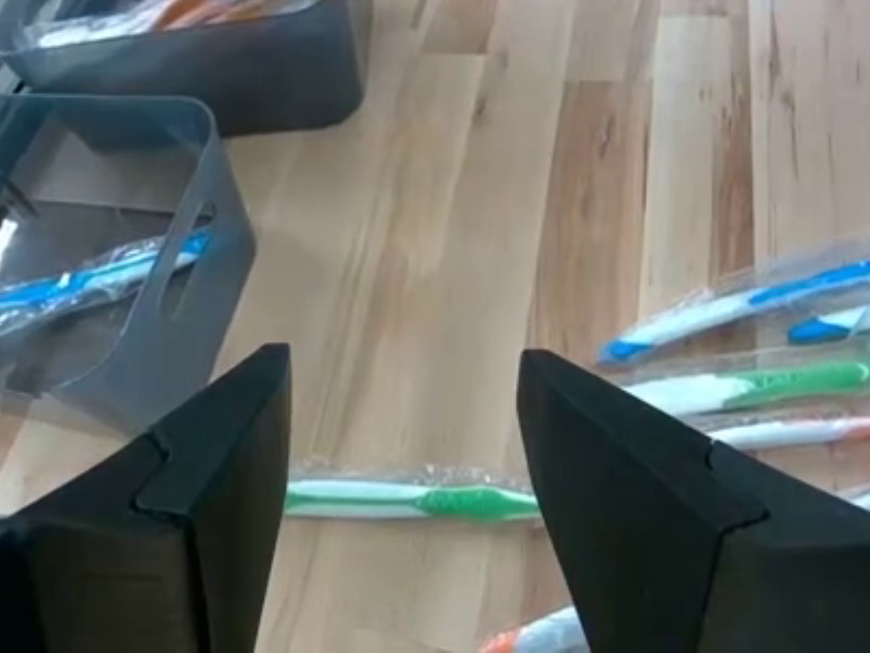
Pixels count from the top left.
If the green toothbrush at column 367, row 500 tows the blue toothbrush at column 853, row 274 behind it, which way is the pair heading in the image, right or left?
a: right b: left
b
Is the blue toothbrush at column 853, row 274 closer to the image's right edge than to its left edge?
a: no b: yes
b
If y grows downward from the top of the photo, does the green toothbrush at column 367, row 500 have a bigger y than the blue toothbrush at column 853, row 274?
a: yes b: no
a
